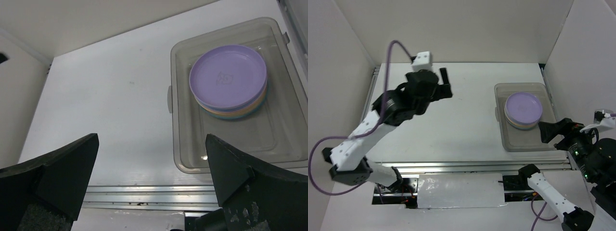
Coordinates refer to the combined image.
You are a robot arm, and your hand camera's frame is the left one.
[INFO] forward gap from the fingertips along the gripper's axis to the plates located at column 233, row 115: 24.4 centimetres
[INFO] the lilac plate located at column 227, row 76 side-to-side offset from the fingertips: right: 19.6 centimetres
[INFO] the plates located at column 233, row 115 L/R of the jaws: right
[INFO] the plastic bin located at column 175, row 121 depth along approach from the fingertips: 23.2 centimetres
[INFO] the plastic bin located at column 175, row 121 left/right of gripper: right
